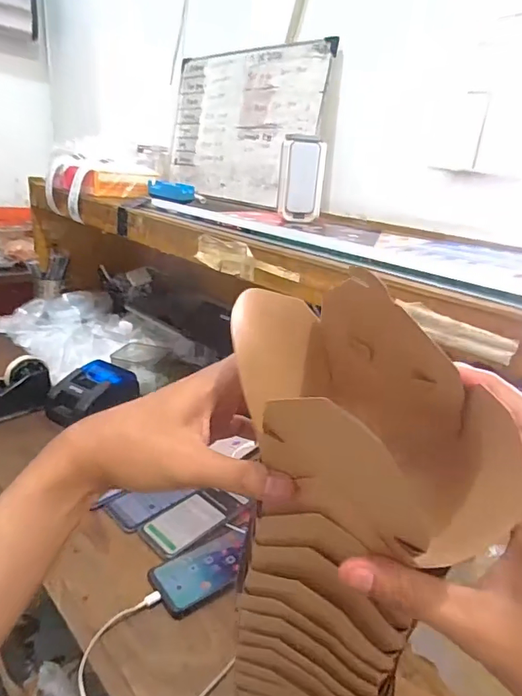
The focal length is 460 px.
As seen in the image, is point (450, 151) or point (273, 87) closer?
point (450, 151)

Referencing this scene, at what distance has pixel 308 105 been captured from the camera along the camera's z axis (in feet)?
3.691

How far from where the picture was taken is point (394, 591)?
20.9 cm

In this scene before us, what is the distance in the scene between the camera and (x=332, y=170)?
1.170 metres

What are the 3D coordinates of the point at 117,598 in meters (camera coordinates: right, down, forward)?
(-0.178, 0.313, 0.575)

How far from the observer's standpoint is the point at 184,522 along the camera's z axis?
68.8 centimetres

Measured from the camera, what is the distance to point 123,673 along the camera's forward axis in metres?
0.495

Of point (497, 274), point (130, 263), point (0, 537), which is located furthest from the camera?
point (130, 263)

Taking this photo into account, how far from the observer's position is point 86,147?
1.292m

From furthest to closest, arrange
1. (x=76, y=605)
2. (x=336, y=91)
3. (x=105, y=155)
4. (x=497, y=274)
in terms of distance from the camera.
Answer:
(x=105, y=155)
(x=336, y=91)
(x=497, y=274)
(x=76, y=605)

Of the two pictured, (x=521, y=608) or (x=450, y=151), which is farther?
(x=450, y=151)

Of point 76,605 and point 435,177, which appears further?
point 435,177

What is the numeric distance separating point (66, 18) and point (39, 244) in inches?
49.13

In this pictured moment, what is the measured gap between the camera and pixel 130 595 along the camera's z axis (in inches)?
22.85

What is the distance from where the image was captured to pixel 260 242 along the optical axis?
737 millimetres

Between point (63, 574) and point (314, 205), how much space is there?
2.700ft

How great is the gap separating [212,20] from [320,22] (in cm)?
61.5

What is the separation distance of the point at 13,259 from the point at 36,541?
1.840 metres

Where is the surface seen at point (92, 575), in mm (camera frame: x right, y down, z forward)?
(-216, 291, 590)

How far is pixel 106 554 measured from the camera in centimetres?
62.3

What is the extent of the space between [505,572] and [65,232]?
1.495 metres

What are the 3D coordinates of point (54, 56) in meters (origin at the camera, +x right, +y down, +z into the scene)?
(-0.952, -1.345, 2.129)

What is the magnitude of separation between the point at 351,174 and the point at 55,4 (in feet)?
5.825
